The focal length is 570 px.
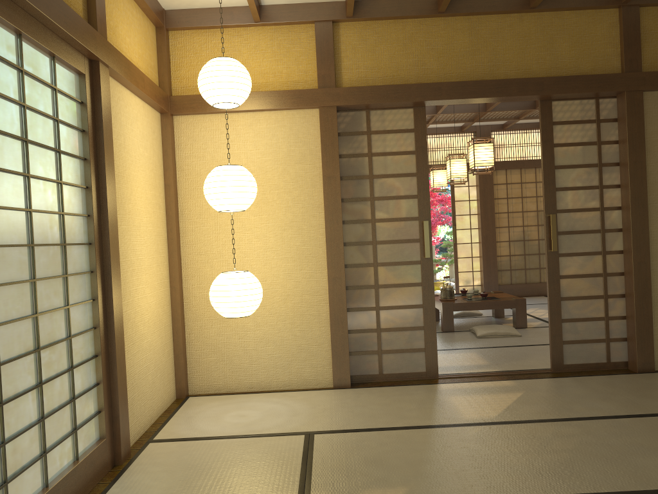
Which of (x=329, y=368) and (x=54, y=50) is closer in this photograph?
(x=54, y=50)

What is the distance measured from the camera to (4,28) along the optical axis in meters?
2.32

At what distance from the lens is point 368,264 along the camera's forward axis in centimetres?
468

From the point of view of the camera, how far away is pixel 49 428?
2517 mm

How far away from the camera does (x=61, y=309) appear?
8.74 ft

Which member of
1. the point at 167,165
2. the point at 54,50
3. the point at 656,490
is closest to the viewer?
the point at 656,490

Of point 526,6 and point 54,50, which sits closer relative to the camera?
point 54,50

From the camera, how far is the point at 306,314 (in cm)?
456

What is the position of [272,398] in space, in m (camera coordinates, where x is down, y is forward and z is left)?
(1.14, 4.30, 0.43)

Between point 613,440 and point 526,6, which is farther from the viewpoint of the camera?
point 526,6

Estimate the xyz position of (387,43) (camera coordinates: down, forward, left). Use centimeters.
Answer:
(-162, 453, -47)

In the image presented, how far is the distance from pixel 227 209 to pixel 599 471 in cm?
260

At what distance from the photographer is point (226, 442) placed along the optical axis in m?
3.40

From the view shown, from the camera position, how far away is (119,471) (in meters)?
3.06

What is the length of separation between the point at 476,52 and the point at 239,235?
93.8 inches

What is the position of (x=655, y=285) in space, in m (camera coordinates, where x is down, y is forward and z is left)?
(0.31, 4.57, -2.62)

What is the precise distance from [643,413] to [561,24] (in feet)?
9.76

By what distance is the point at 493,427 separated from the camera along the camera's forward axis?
342cm

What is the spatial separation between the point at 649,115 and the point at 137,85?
3.89 metres

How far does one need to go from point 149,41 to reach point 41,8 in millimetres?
1862

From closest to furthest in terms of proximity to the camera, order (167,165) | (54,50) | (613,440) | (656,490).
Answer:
(656,490) → (54,50) → (613,440) → (167,165)

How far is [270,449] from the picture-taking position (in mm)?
3242

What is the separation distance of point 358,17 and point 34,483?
3.77m
